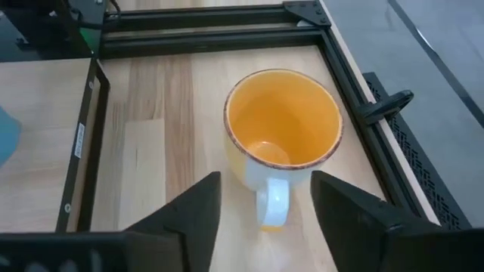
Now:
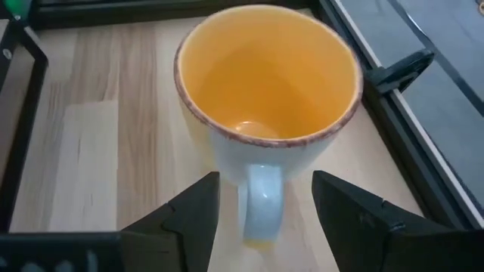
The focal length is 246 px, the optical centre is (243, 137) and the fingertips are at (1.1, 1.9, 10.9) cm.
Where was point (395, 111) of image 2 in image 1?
[378, 137]
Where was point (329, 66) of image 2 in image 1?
[323, 112]
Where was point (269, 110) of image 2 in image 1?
[281, 135]
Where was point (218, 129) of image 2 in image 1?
[251, 157]
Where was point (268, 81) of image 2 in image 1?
[281, 115]
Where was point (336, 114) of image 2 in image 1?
[325, 148]
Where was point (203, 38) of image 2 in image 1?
[242, 90]
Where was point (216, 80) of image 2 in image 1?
[246, 114]
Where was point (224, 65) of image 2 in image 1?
[252, 105]
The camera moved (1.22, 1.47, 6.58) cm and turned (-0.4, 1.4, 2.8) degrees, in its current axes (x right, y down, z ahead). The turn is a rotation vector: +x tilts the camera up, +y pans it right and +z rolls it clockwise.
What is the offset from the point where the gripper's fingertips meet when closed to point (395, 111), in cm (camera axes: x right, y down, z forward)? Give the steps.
Match in image 1: (378, 137)
Lens distortion: small
Without the rotation = (378, 137) rotated by (0.4, -1.4, -2.8) degrees = (370, 129)
Shift in x = 370 - 395 = -25 px
Pixels from centre = 370 - 243 = 127 px
Depth = (focal length * move right - pixels from centre * move ahead) / shift = (246 * 1.22 - 127 * 6.58) / (-25) = (300.12 - 835.66) / (-25) = -535.54 / (-25) = 21.4 cm
Right of the camera: about 13.4 cm
Down from the camera: about -2.3 cm
From the fingertips = (right, down, depth) - fingertips = (13.4, -2.3, 21.4) - (1.1, 1.9, 10.9) = (12.3, -4.2, 10.5) cm
Between the fingers? no
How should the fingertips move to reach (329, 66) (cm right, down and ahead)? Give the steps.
Match in image 1: (323, 112)
Lens distortion: small
Without the rotation = (323, 112) rotated by (0.4, -1.4, -2.8) degrees = (315, 107)
Shift in y = 107 - 66 = 41 px
Pixels from centre = 107 - 137 = -30 px
Depth = (focal length * move down - pixels from centre * move ahead) / shift = (246 * 1.47 - (-30) * 6.58) / 41 = (361.62 - (-197.4)) / 41 = 559.02 / 41 = 13.6 cm
Right of the camera = (x - centre x) * depth / focal length = (329 - 243) * 13.6 / 246 = 4.8 cm
Down from the camera = (y - centre y) * depth / focal length = (66 - 137) * 13.6 / 246 = -3.9 cm
From the fingertips = (right, down, depth) - fingertips = (4.8, -3.9, 13.6) - (1.1, 1.9, 10.9) = (3.7, -5.8, 2.7) cm
Between the fingers? no
